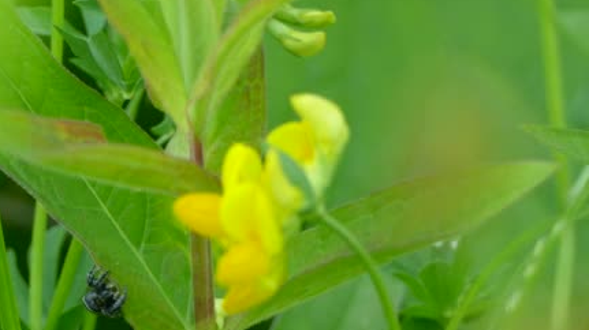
est. distance the yellow petal at pixel (250, 217) to the black spider at pixel (103, 295) ... 5 centimeters
camera depth of the black spider ... 23 centimeters
point-to-point distance the green leaf at pixel (74, 199)–the green foliage at pixel (395, 228) ... 4 centimeters
pixel (248, 117) range from camera ... 21 centimeters
the green leaf at pixel (74, 199) or the yellow petal at pixel (250, 217) nearer camera ... the yellow petal
the green foliage at pixel (395, 228) z-depth ... 20 centimeters
